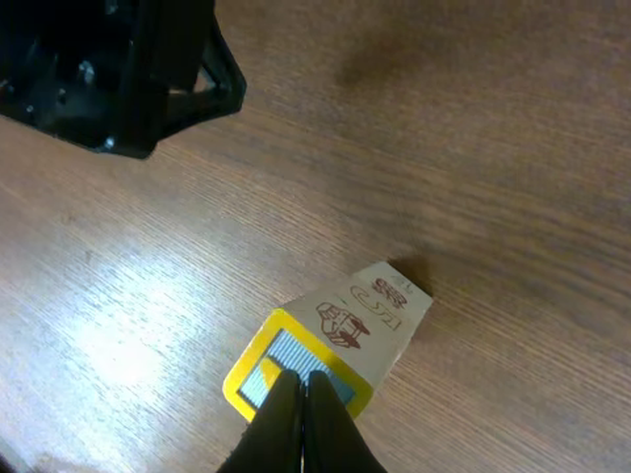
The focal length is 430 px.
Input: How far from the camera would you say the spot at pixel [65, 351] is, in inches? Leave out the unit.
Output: 12.2
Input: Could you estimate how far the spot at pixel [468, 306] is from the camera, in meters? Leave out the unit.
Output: 0.200
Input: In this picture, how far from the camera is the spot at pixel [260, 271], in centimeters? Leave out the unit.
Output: 24.3
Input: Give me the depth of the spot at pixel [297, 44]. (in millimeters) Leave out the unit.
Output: 232
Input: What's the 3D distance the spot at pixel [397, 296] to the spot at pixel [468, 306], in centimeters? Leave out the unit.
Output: 4.2
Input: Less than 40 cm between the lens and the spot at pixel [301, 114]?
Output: yes
